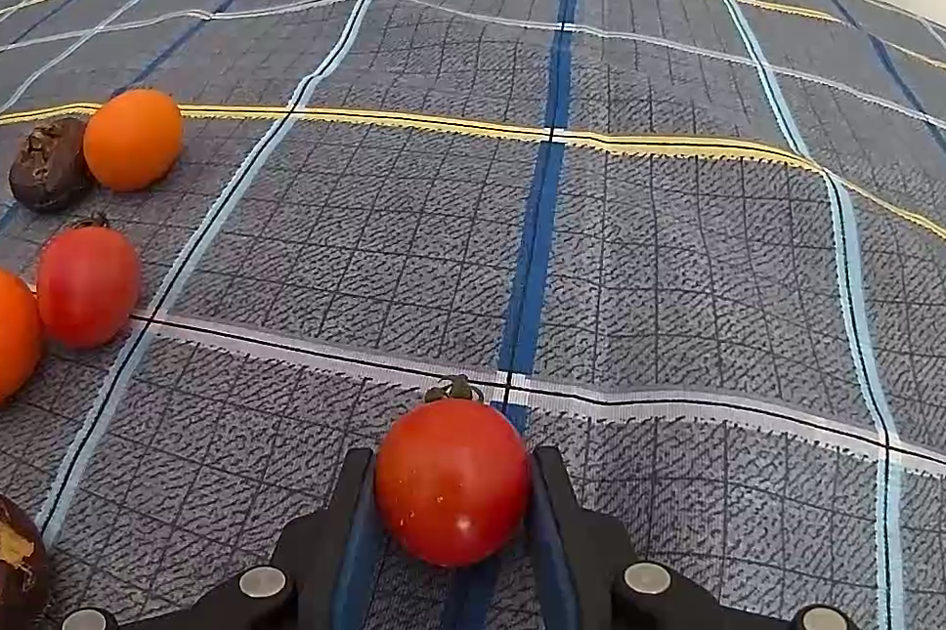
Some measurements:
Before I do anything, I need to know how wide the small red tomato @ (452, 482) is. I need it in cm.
3.0cm

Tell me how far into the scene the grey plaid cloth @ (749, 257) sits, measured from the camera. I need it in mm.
168mm

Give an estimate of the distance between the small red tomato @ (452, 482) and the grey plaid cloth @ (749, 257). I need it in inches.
4.9in

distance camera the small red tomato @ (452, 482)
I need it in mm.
100mm

